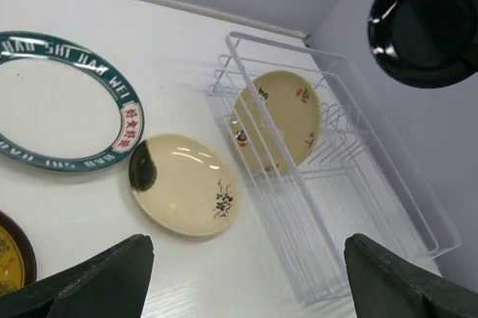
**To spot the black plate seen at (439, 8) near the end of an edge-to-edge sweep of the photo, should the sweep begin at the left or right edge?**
Left

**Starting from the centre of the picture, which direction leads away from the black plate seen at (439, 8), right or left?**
Left

